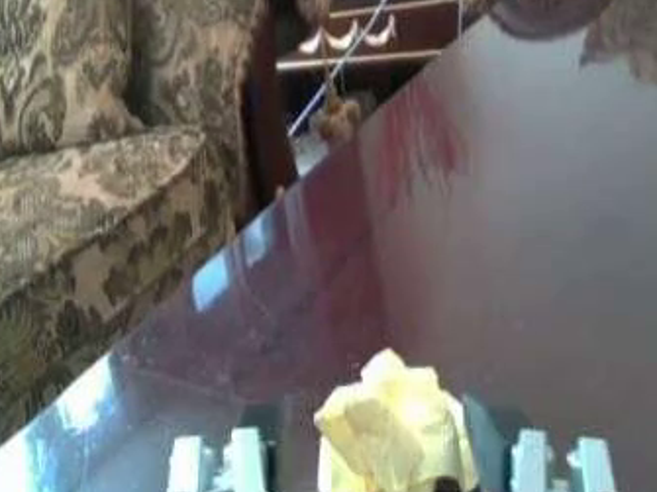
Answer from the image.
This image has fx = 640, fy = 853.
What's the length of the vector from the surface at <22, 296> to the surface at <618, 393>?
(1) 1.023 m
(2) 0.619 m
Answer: (2)
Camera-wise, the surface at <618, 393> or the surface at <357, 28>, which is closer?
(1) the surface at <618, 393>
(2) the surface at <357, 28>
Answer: (1)
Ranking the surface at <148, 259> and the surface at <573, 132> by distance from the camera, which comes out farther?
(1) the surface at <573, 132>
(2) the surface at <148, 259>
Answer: (2)
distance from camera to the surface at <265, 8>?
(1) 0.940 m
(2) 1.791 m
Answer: (1)
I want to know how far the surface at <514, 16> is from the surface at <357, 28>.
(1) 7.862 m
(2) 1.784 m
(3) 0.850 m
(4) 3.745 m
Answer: (3)
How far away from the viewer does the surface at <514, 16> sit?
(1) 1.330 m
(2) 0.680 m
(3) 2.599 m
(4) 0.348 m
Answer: (2)
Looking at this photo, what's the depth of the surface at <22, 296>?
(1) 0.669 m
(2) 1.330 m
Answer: (1)
